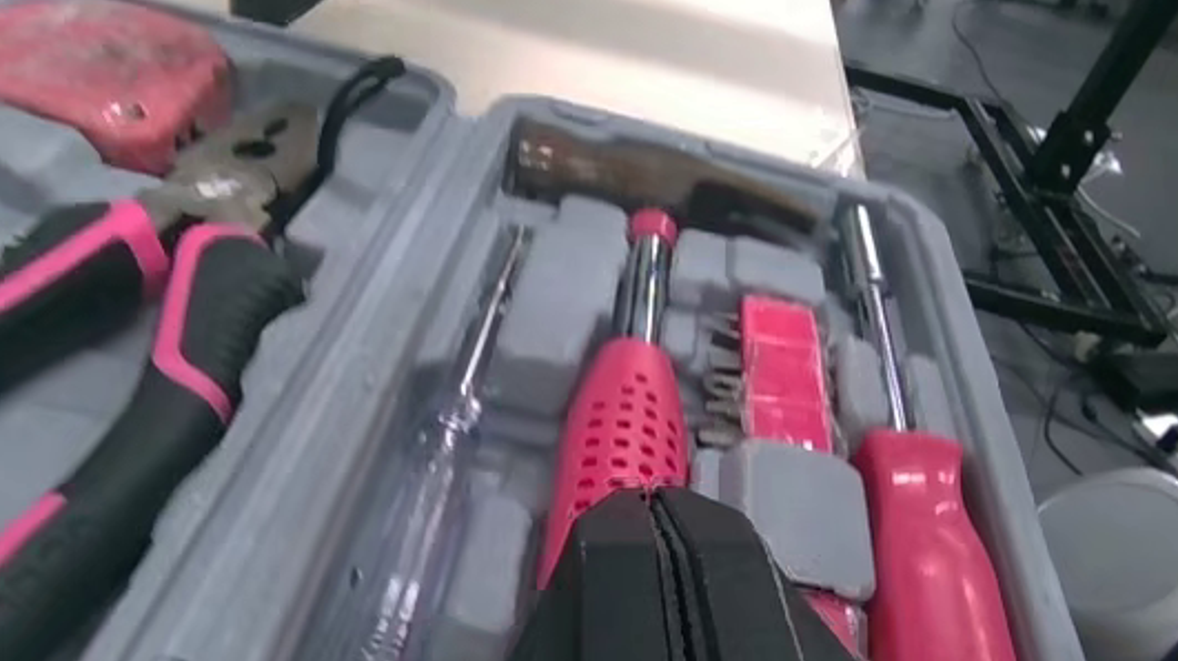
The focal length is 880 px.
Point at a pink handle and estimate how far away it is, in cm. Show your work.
Position in the image: (624, 435)
Edge pixels: (560, 459), (686, 482)
Apparent size = sqrt((686 - 560)^2 + (482 - 459)^2) = 128 px
True size ≈ 2.1 cm
Depth = focal length * true size / apparent size = 880 * 2.1 / 128 = 14.4 cm
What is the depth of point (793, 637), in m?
0.067
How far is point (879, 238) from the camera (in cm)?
21.6
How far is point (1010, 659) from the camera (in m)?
0.121
